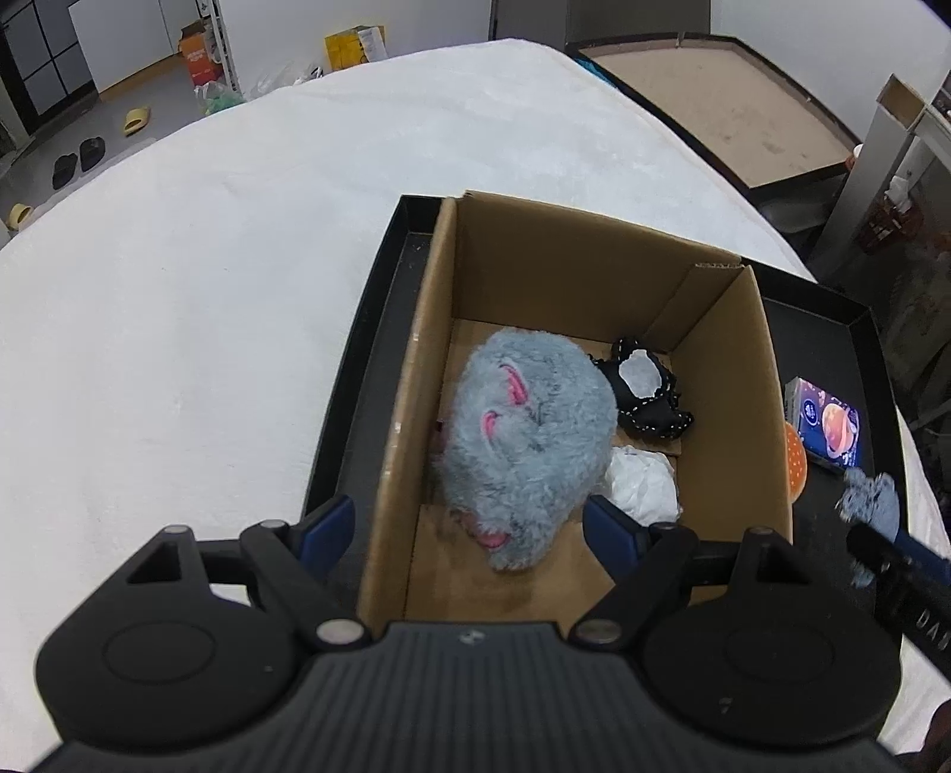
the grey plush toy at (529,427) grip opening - 69 mm
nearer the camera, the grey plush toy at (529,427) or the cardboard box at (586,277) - the grey plush toy
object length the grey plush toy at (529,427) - 103 mm
